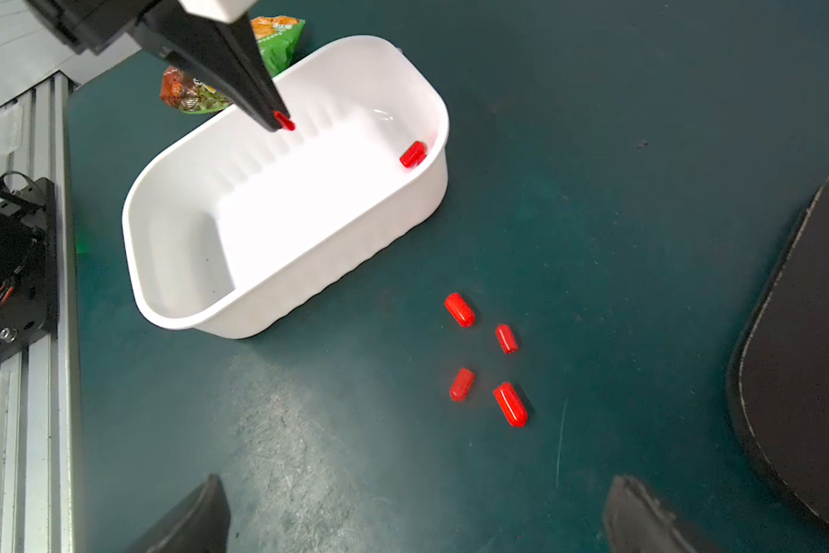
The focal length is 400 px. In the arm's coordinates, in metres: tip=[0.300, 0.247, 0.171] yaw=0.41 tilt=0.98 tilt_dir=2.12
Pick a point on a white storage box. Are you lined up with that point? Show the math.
White storage box: pixel (254, 211)
Where the gripper would land if lowered vertically: (464, 512)
Offset right in the image ~ -0.185 m
Offset up in the image ~ 0.231 m
Image right, in the arm's axes = (cos(yaw), sin(yaw)) = (cos(0.41), sin(0.41)) = (0.917, 0.399)
Image up, in the arm's axes = (-sin(yaw), cos(yaw)) = (-0.399, 0.917)
Move = offset right * image right + offset up * image up = -0.185 * (0.917, 0.399) + 0.231 * (-0.399, 0.917) = (-0.262, 0.138) m
Goal = tip + move = (0.300, 0.247) + (-0.262, 0.138) = (0.038, 0.385) m
Length of the move = sqrt((-0.262)**2 + 0.138**2) = 0.296 m
Lined up (within 0.02 m)? 0.296 >= 0.02, so no
